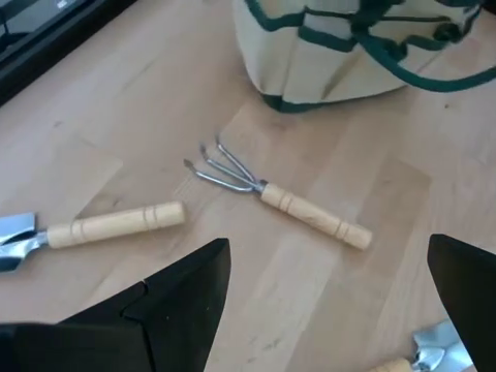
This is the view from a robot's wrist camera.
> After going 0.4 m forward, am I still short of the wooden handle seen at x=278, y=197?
No
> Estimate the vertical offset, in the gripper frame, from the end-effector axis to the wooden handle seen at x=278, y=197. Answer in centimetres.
Go 4.2 cm down.
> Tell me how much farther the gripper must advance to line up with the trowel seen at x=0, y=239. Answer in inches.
Around 4.0 in to go.
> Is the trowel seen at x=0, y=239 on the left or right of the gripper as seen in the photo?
Confirmed: left.
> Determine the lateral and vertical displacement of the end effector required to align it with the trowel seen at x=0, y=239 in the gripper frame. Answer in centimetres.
Shift 21.1 cm left and 5.3 cm down.
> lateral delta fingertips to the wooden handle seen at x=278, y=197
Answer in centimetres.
About 2.5 cm left.
